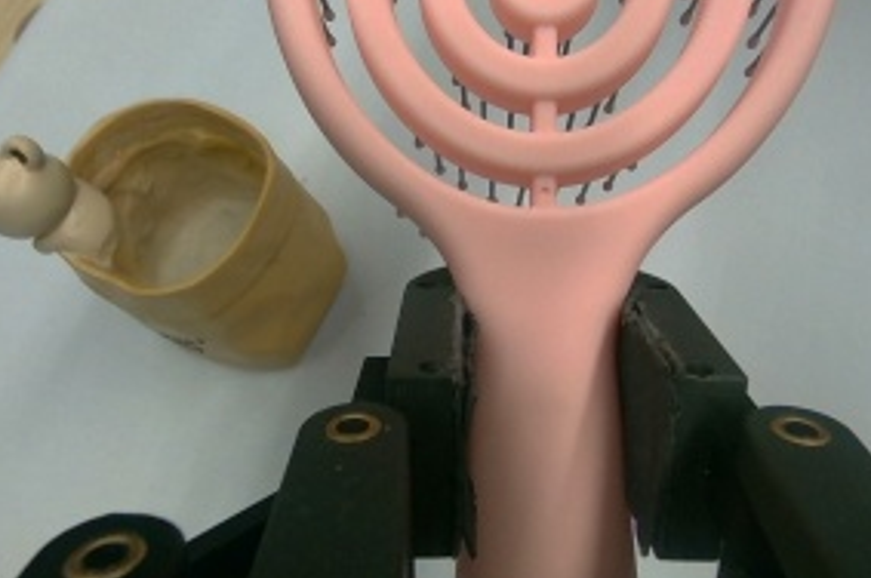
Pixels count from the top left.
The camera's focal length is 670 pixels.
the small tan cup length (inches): 3.8
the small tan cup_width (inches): 2.7
